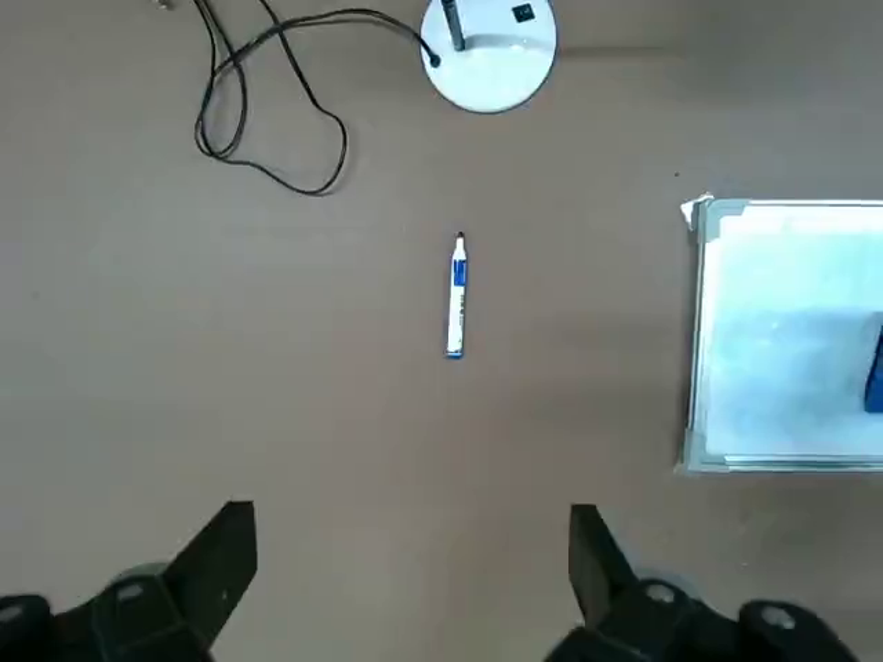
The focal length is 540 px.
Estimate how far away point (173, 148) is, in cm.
57.6
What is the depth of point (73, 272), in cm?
59.5
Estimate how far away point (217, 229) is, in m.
0.585
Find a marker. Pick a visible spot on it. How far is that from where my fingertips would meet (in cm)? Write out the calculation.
Where the fingertips would meet: at (415, 512), depth: about 15.6 cm
Marker: at (454, 298), depth: about 58.2 cm
Forward = object depth - fingertip depth = 58.2 - 15.6 = 42.6 cm
Right of the fingertips: about 2.0 cm
Down from the fingertips: about -9.4 cm
Distance = sqrt(forward^2 + right^2 + down^2) = sqrt(42.6^2 + 2.0^2 + (-9.4)^2) = 43.7 cm
